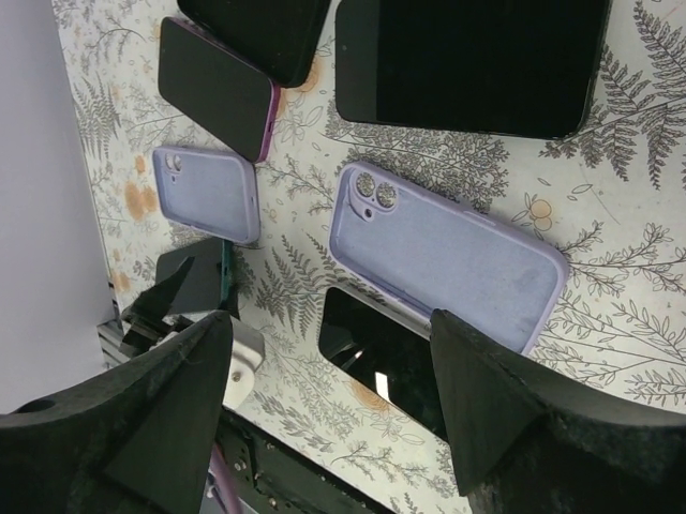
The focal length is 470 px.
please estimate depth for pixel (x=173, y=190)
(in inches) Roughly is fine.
19 in from the camera.

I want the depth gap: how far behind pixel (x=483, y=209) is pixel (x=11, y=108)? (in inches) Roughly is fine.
My estimate is 14 in.

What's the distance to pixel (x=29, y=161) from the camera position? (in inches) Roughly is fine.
The depth is 25 in.

